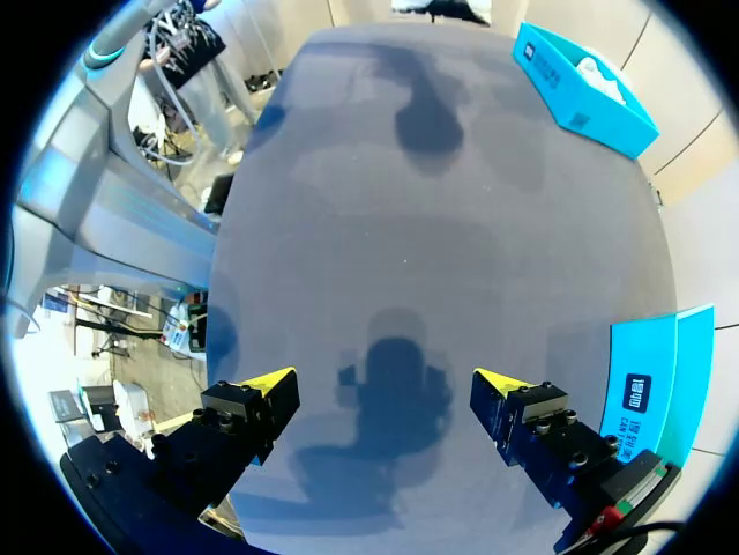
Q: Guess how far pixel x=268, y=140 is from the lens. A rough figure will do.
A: 36 cm
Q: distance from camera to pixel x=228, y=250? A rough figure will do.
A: 32 cm
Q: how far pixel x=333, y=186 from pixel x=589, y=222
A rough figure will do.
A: 42 cm
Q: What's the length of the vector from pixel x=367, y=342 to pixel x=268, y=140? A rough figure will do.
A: 40 cm
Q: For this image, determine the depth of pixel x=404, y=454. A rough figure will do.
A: 26 cm
